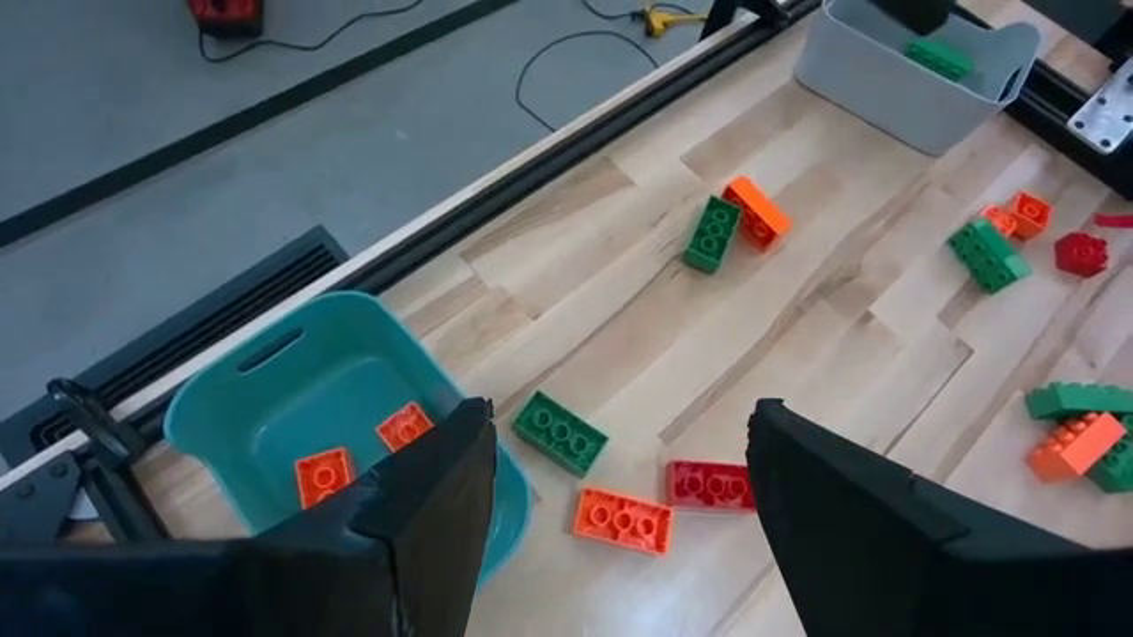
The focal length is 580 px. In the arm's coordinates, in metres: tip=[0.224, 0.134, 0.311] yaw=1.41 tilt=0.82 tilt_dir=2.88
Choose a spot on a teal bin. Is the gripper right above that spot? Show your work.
Teal bin: at (266, 399)
Going straight down, the gripper lands at: (540, 559)
Gap right in the image ≈ -0.196 m
Gap up in the image ≈ 0.100 m
Image right, in the arm's axes = (cos(yaw), sin(yaw)) = (cos(1.41), sin(1.41)) = (0.160, 0.987)
Image up, in the arm's axes = (-sin(yaw), cos(yaw)) = (-0.987, 0.160)
Move = gap right · image right + gap up · image up = -0.196 · (0.160, 0.987) + 0.100 · (-0.987, 0.160) = (-0.130, -0.177) m
New position = tip + move = (0.224, 0.134) + (-0.130, -0.177) = (0.094, -0.043) m
Length of the move = √((-0.130)² + (-0.177)²) = 0.220 m
Lined up (within 0.02 m)? 0.220 ≥ 0.02, so no
